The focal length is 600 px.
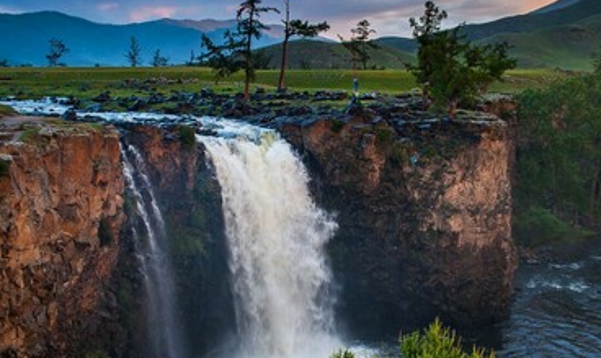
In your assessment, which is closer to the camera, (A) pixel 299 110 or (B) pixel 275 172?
(B) pixel 275 172

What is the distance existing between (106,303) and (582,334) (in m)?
30.0

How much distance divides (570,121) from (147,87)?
4826 cm

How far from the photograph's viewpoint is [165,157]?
35.4m

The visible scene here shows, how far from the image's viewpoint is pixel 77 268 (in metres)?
28.3

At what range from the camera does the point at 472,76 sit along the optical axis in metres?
46.3

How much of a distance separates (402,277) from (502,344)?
8138 mm

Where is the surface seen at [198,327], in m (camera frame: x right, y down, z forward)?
(-6.24, 9.10, 36.61)

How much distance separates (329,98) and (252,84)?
23.9 m

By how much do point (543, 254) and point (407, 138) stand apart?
24147mm

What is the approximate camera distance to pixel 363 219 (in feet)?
141

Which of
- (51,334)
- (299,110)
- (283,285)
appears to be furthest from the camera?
(299,110)

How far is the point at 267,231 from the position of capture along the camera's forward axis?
3820 cm

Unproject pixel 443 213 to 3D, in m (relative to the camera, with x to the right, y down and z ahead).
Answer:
(10.23, 2.45, 42.70)

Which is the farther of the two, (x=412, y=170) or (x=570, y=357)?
(x=412, y=170)

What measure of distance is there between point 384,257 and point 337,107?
13.9 m

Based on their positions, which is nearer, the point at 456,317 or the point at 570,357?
the point at 570,357

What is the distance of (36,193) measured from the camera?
25.4 meters

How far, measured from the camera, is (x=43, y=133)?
1072 inches

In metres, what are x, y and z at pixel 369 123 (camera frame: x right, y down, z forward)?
(4.98, -3.98, 42.88)

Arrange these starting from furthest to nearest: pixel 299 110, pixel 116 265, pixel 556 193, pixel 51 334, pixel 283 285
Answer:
pixel 556 193, pixel 299 110, pixel 283 285, pixel 116 265, pixel 51 334

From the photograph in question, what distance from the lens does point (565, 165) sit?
66459 mm

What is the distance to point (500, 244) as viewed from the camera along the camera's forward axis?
44.2 meters
